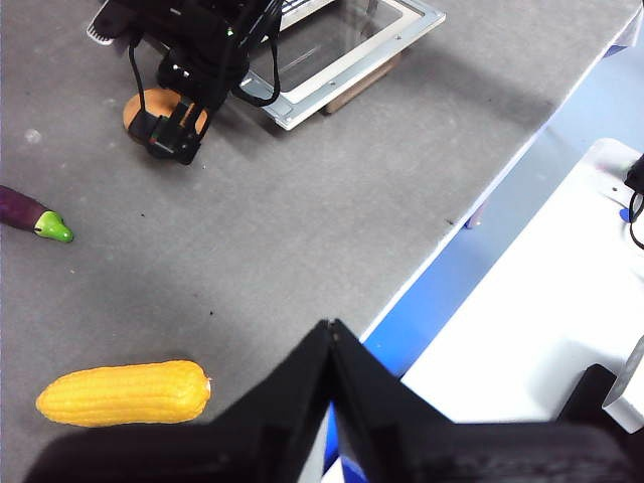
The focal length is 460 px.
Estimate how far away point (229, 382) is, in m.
0.41
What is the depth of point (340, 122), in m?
0.56
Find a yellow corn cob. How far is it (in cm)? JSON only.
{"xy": [166, 391], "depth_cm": 35.3}
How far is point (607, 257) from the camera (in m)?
0.48
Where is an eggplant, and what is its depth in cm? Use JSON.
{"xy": [21, 211], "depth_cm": 44.0}
